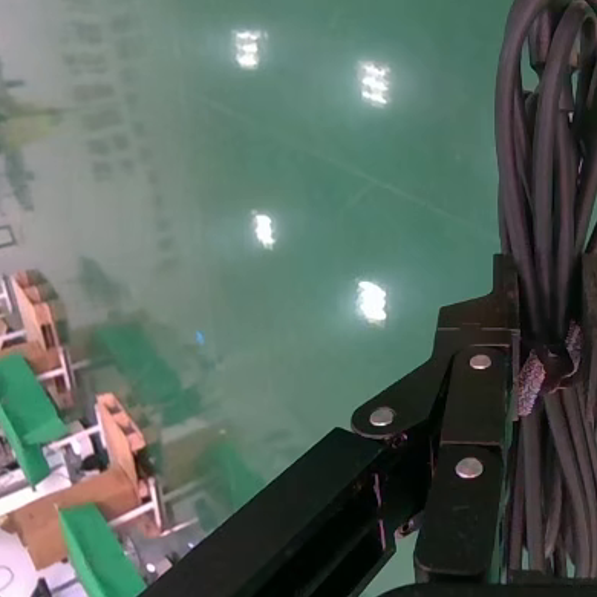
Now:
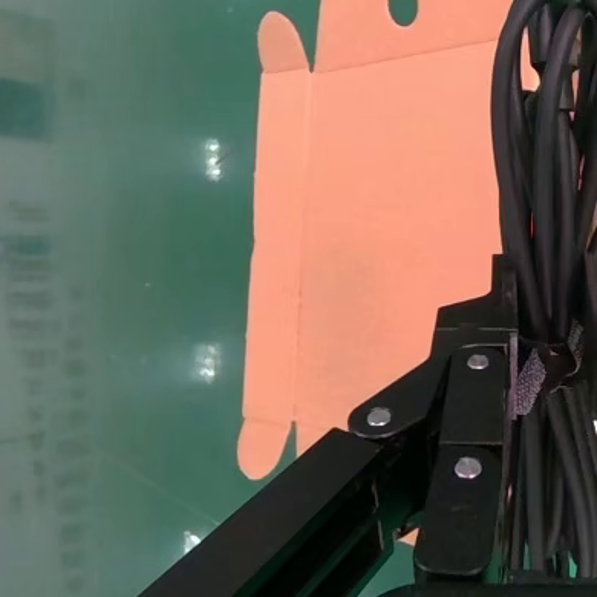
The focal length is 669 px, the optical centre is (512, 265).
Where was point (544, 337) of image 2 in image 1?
moved
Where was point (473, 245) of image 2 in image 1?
out of view
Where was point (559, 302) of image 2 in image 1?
moved
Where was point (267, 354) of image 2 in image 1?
out of view
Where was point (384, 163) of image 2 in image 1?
out of view
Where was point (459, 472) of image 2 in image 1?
on the gripper
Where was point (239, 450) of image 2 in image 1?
out of view
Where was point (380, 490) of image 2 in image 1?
on the gripper
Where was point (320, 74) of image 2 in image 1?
out of view
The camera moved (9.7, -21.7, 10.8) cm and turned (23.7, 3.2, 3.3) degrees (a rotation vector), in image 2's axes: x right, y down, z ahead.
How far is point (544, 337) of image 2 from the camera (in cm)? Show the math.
Match in image 1: it moved, so can't triangulate
Depth: about 15.7 cm
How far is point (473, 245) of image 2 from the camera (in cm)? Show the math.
Match in image 1: out of view, so can't triangulate
Depth: about 36.1 cm
